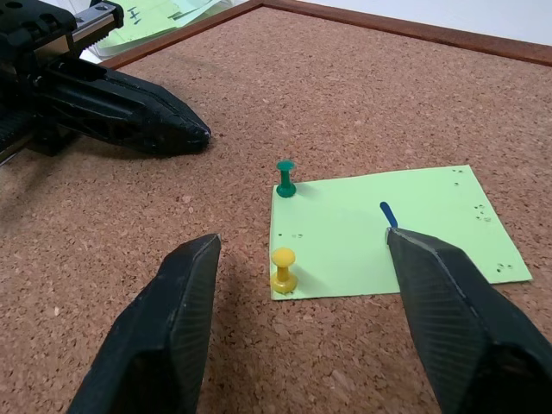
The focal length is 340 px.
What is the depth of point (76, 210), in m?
0.141
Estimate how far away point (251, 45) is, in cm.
24.1
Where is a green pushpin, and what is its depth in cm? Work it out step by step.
Location: (285, 178)
Opposite edges: (286, 159), (286, 197)
Span in pixels = 197 − 159 = 38 px
Actual span ≈ 1.4 cm
Depth = focal length × actual span / span in pixels = 340 × 1.4 / 38 = 12.5 cm
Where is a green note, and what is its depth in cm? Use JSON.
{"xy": [349, 233], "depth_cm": 11.5}
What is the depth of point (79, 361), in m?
0.095
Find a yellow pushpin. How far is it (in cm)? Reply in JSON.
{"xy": [285, 270], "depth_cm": 10.0}
